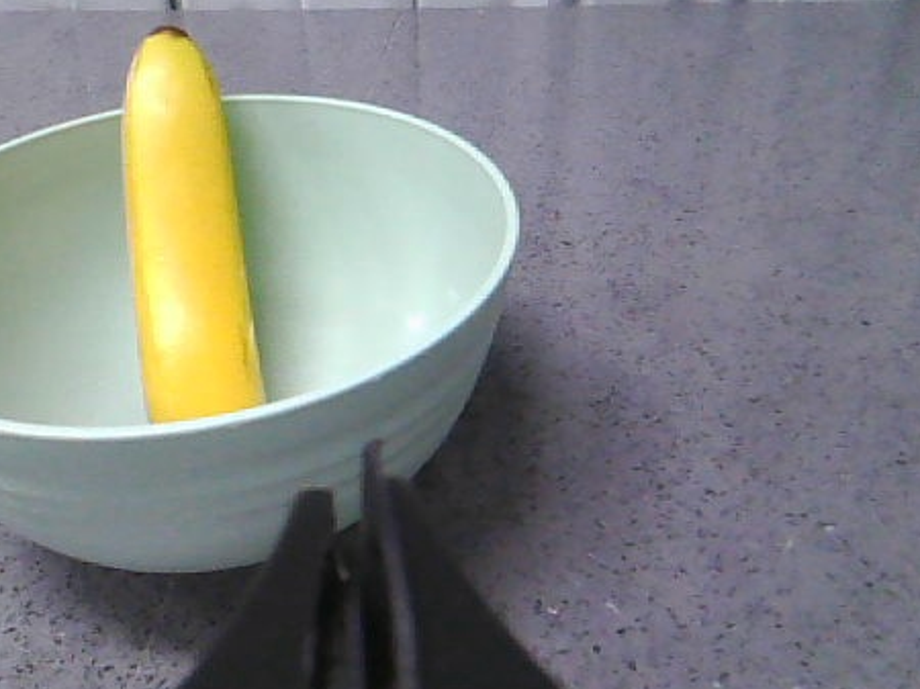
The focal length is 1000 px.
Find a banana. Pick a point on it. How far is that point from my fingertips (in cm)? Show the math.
Where the fingertips would meet: pixel (362, 563), depth ≈ 11.7 cm
Banana: pixel (189, 240), depth ≈ 33.9 cm
Forward = object depth − fingertip depth = 33.9 − 11.7 = 22.2 cm
Right of the fingertips ≈ -5.3 cm
Down from the fingertips ≈ -4.8 cm
Distance = √(forward² + right² + down²) = √(22.2² + (-5.3)² + (-4.8)²) = 23.3 cm
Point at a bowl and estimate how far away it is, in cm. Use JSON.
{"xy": [364, 416], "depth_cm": 24.1}
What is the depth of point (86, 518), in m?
0.25
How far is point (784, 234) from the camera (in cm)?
46.3
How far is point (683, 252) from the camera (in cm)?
45.5
